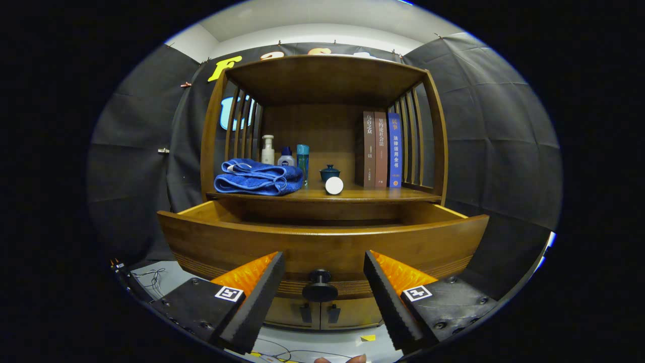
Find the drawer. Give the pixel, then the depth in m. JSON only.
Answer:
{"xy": [322, 242], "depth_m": 0.156}

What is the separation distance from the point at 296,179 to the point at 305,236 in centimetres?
28.1

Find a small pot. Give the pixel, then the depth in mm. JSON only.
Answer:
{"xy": [330, 172], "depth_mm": 517}

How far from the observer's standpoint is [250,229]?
15.6cm

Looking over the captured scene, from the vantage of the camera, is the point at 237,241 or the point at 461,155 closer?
the point at 237,241

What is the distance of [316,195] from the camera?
0.328 meters

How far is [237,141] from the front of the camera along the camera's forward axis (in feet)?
1.399

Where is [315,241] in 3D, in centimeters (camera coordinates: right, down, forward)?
(-1.1, 6.0, 15.6)

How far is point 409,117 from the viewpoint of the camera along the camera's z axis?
0.417 m

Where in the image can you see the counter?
(383, 195)

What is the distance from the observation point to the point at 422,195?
319mm

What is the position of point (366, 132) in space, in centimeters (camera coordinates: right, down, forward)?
(12.0, -19.0, 45.7)

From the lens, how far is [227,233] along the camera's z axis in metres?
0.154

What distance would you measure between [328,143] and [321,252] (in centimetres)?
54.2

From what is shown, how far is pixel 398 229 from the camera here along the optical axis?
15.9 cm

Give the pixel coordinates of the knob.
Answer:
(319, 287)

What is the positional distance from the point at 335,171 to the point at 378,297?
45.9 centimetres

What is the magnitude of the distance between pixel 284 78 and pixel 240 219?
1.563ft

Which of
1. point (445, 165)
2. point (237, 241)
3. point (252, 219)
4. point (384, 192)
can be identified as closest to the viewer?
point (237, 241)

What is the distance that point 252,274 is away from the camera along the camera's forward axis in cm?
9.5

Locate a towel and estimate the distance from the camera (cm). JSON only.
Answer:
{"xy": [258, 177], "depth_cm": 31.2}

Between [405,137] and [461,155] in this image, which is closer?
[405,137]
